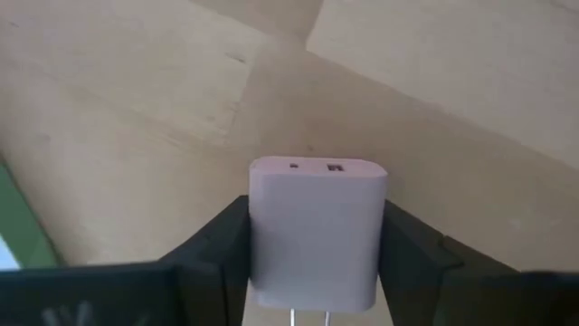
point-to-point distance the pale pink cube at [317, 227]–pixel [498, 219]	0.076 m
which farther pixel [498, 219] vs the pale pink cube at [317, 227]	pixel [498, 219]
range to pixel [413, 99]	0.104 m
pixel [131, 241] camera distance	0.125 m
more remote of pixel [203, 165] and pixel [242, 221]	pixel [203, 165]
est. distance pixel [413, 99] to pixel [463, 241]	0.059 m
